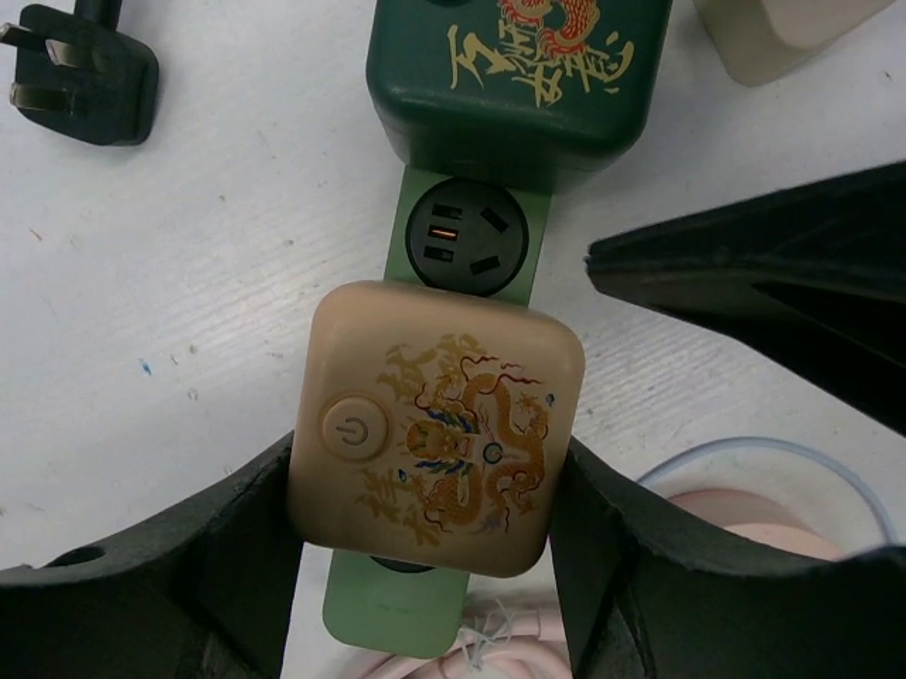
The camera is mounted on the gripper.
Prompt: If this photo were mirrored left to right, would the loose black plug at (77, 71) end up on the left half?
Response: no

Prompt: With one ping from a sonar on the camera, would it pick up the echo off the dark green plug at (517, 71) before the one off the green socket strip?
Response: yes

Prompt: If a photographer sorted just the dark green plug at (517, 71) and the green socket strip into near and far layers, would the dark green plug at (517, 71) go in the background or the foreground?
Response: the foreground

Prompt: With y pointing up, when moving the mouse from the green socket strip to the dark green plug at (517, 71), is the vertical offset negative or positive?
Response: positive

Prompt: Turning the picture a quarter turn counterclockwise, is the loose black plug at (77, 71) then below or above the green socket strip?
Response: below

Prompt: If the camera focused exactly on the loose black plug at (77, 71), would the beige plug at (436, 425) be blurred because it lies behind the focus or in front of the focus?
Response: in front of the focus

